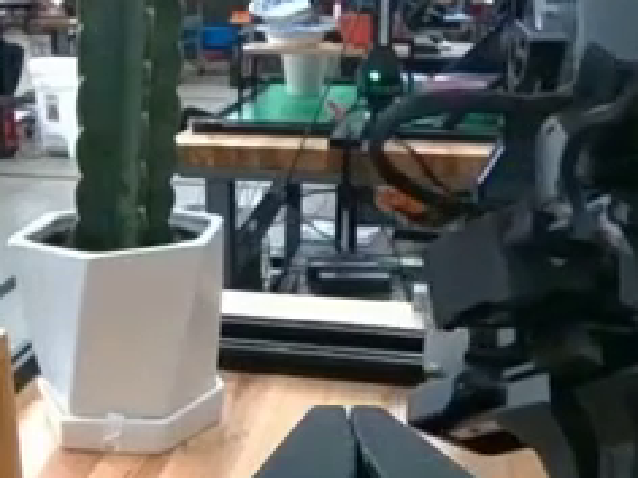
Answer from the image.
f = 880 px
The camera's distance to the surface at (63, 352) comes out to 0.55 metres.
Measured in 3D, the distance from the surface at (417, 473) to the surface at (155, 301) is 0.47 metres.
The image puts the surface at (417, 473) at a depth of 0.08 metres.
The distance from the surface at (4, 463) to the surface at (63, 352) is 0.21 metres.
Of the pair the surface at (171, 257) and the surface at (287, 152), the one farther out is the surface at (287, 152).
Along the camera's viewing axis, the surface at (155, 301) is 0.54 metres out.
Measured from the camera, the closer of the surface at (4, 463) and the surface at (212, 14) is the surface at (4, 463).
